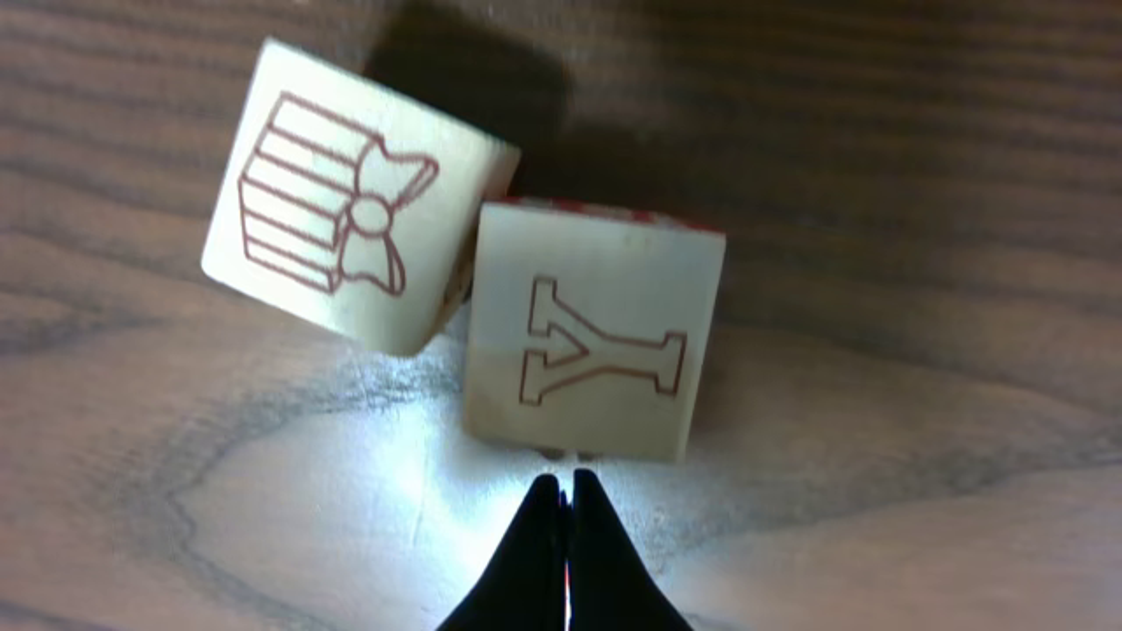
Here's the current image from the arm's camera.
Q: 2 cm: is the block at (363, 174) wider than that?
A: Yes.
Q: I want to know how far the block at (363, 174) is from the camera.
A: 68 mm.
